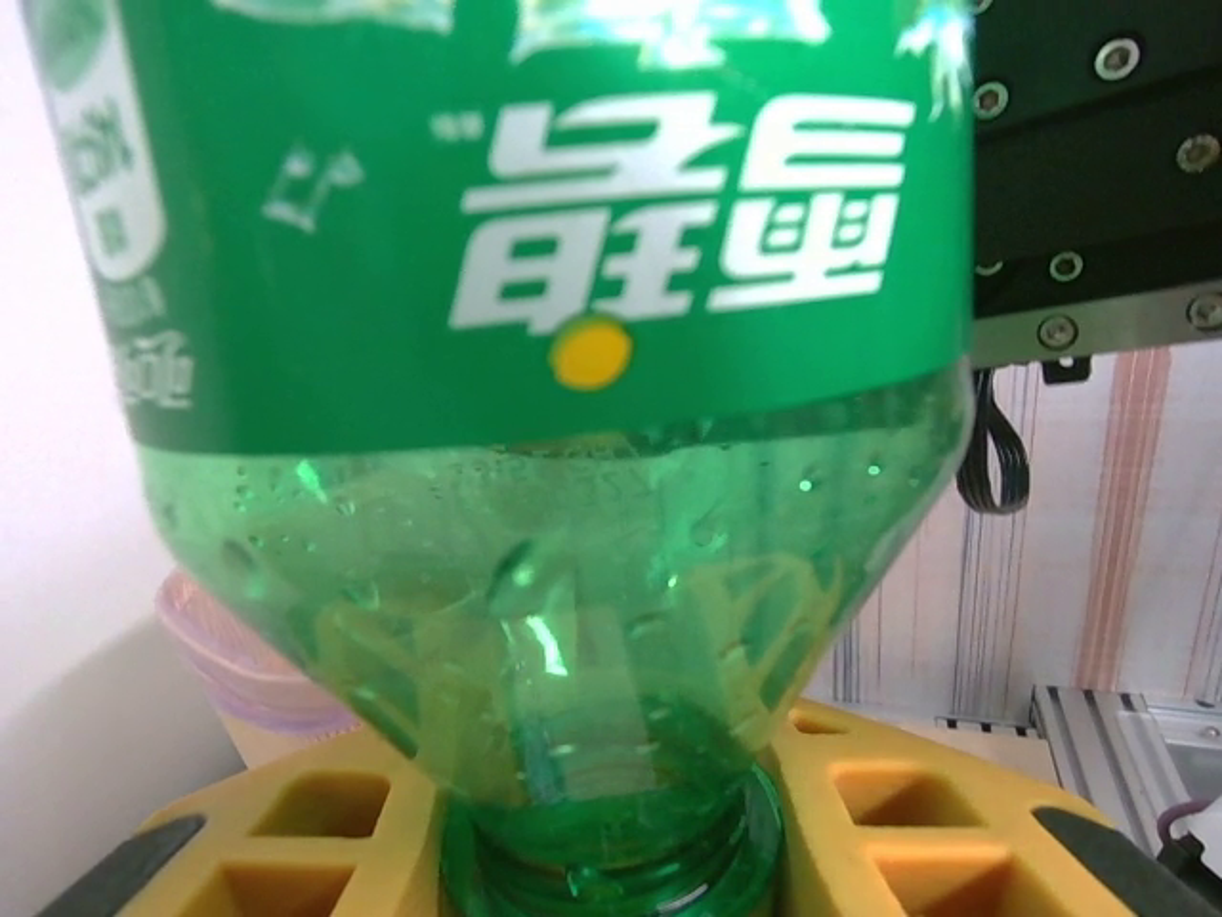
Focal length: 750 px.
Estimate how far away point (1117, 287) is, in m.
0.115
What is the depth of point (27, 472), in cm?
60.2
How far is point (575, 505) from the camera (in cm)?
4.9
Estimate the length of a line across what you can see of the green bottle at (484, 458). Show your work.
Physical size ~ 6.4 cm
Edge pixels: (142, 458), (955, 458)
Size in pixels = 955 - 142 = 813 px
